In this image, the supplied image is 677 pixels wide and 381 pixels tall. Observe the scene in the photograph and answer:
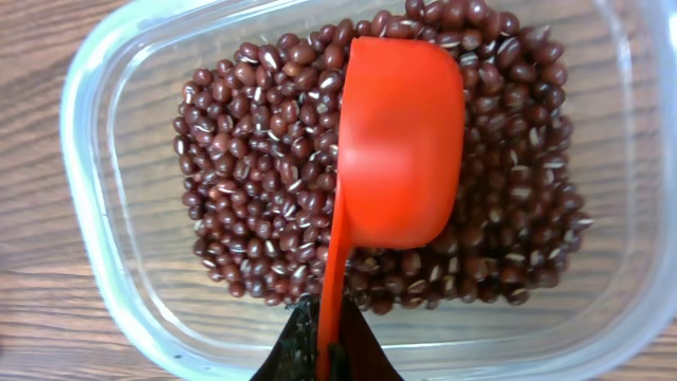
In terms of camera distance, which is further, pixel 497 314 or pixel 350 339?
pixel 497 314

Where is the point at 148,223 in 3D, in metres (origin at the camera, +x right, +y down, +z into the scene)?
(-0.102, 0.019, 0.186)

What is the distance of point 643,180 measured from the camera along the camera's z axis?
0.443 ft

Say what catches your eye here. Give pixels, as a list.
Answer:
- orange scoop [397,143]
- clear plastic tub [95,127]

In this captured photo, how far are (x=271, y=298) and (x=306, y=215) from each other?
36mm

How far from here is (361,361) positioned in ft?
0.197

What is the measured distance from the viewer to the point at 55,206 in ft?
0.648

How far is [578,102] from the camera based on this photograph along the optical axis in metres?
0.136

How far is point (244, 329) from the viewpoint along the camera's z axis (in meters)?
0.184

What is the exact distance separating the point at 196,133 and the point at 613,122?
0.161 meters

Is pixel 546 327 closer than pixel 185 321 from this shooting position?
Yes

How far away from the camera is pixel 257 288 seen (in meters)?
0.126

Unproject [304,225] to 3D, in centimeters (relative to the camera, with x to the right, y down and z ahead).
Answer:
(-1.1, 1.3, 12.0)

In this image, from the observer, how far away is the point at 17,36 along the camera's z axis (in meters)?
0.184

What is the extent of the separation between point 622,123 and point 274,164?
0.446 feet

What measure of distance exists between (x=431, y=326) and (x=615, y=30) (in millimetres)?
143

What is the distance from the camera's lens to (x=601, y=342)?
0.482ft

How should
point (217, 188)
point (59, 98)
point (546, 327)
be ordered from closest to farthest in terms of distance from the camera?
point (217, 188)
point (546, 327)
point (59, 98)
